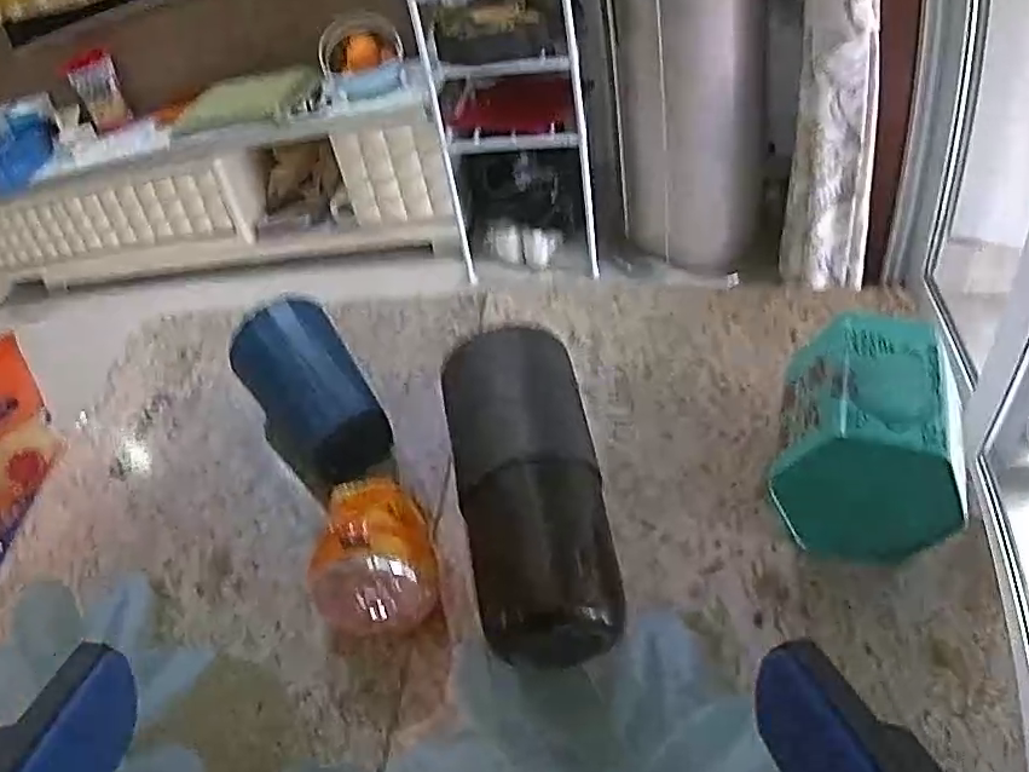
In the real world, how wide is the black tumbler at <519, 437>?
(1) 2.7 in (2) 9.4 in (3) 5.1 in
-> (1) 2.7 in
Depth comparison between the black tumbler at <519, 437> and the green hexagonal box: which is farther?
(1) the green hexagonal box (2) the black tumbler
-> (2) the black tumbler
